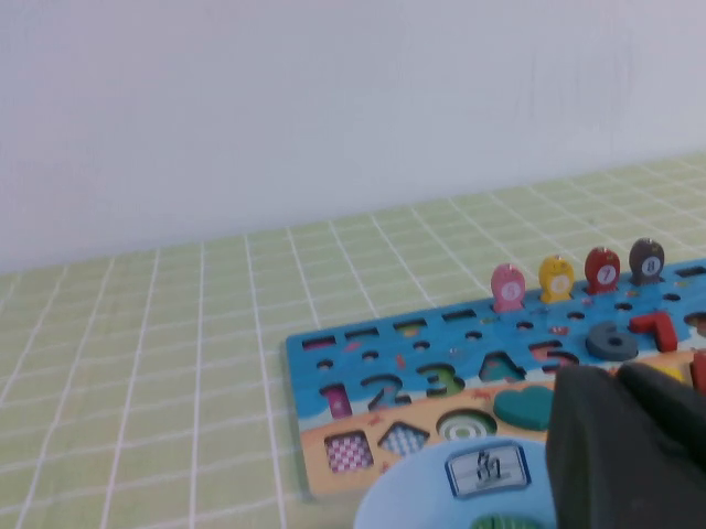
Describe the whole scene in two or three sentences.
A colourful children's puzzle board with number and shape cutouts lies on a pale surface marked with white lines, with a plain light wall behind it. Several numbered pegs stand along the far part of the board, and some number pieces sit in or near their slots. In front is a pale round object holding a small patterned tile and a green piece, and a dark gripper shows at the lower right.

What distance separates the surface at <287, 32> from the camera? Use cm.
67.6

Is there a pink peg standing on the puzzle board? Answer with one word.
Yes

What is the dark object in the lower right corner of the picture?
It looks like part of the robot's or hand-held gripper.

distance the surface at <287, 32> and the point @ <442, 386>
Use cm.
41.8

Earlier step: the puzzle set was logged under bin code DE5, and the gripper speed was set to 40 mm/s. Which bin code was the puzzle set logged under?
The puzzle set was logged under bin code DE5.

